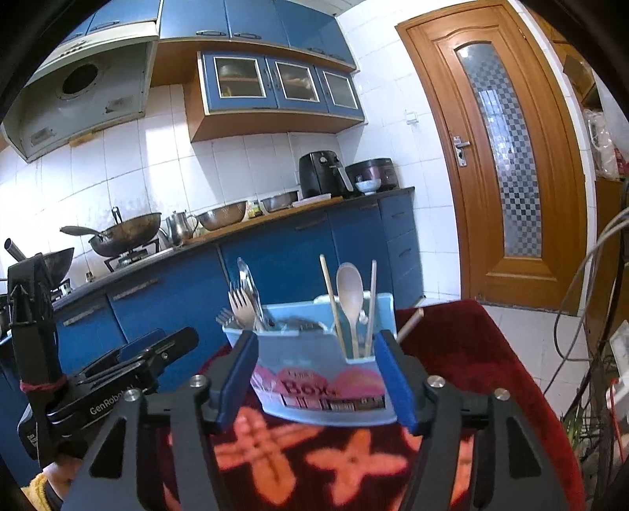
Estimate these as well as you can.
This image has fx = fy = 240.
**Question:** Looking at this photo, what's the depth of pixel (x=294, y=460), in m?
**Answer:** 0.204 m

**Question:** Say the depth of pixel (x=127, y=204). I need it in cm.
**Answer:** 84.7 cm

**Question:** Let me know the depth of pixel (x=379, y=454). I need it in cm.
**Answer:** 19.1 cm

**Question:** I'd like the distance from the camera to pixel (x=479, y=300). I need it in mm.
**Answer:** 1302 mm

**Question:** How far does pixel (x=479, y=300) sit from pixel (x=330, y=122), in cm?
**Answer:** 150.7 cm

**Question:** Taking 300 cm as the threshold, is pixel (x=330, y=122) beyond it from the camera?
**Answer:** No

